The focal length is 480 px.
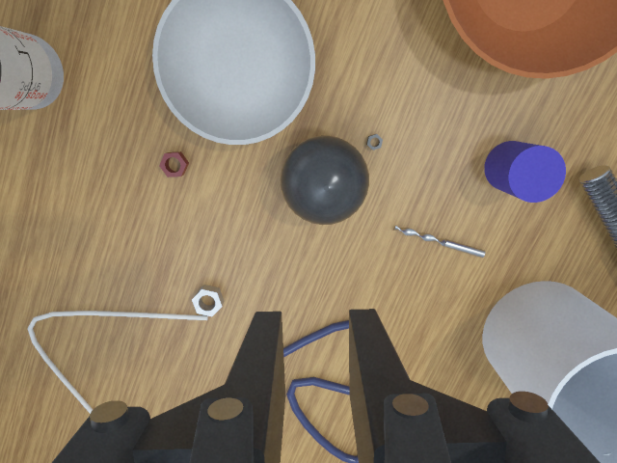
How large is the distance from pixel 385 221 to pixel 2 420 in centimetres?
34.1

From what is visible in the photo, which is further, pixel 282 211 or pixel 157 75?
pixel 282 211

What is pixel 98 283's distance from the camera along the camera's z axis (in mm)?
354

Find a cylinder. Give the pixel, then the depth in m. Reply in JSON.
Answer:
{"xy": [525, 170], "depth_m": 0.291}

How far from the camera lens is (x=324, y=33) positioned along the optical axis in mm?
310

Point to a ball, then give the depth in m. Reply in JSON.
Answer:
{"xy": [324, 179], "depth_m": 0.278}

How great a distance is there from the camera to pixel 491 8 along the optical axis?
0.303 metres

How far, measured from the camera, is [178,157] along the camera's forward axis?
322 mm

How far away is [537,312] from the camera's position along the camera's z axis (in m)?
0.318

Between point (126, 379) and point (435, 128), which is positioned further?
point (126, 379)

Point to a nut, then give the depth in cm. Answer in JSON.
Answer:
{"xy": [379, 144], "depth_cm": 32.3}

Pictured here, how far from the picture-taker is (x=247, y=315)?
1.183 ft

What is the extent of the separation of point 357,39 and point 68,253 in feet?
0.826

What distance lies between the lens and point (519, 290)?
0.350 metres

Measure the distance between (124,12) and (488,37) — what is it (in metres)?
0.230

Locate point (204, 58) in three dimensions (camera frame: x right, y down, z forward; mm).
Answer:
(-67, -112, 310)

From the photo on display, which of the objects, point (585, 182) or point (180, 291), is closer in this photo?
point (585, 182)

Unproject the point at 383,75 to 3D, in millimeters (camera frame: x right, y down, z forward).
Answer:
(49, -103, 317)

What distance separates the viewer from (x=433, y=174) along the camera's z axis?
0.334m

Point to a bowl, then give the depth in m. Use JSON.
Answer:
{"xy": [234, 67], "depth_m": 0.312}

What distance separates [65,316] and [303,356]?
0.598ft
